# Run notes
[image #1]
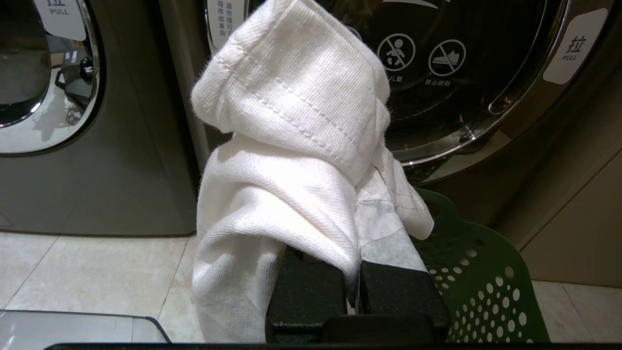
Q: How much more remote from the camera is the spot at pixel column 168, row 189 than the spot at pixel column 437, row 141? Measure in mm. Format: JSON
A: {"value_mm": 158}
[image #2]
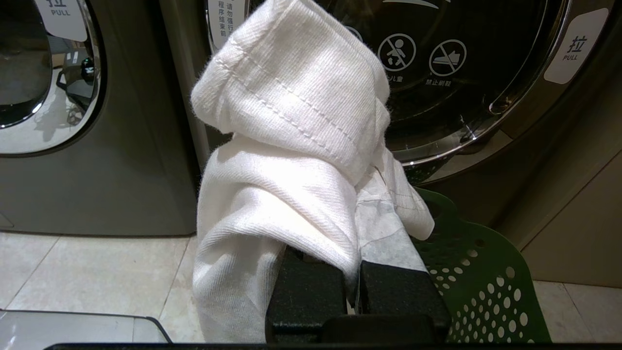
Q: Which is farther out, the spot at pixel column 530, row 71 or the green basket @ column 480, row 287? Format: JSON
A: {"value": "green basket @ column 480, row 287"}
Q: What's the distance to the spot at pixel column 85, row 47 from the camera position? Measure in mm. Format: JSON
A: {"value_mm": 470}
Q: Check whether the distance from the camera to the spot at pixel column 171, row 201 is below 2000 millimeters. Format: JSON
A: {"value": true}
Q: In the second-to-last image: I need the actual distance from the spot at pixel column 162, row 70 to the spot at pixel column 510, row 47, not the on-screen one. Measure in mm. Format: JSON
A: {"value_mm": 536}
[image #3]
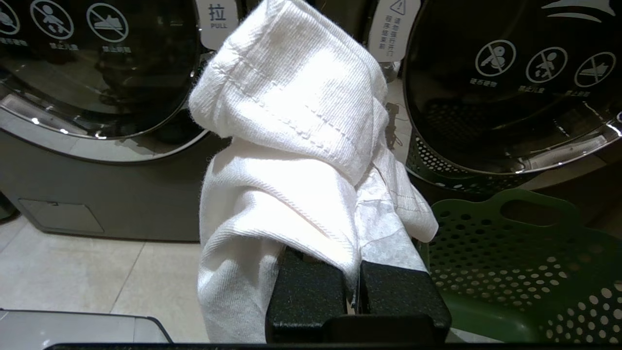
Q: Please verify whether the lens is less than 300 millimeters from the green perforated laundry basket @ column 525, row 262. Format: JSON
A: {"value": false}
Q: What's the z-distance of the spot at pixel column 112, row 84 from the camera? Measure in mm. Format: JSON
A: {"value_mm": 520}
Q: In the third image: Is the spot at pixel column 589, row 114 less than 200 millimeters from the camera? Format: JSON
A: {"value": false}
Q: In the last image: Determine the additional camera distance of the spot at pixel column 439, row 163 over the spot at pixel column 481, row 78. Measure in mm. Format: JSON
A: {"value_mm": 96}
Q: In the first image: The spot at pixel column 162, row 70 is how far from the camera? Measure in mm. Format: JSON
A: {"value_mm": 532}
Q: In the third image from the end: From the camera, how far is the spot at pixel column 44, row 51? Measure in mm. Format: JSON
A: {"value_mm": 482}
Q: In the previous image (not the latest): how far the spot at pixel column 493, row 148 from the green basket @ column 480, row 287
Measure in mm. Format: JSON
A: {"value_mm": 261}
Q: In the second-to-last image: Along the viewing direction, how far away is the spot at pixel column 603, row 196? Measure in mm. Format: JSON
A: {"value_mm": 595}
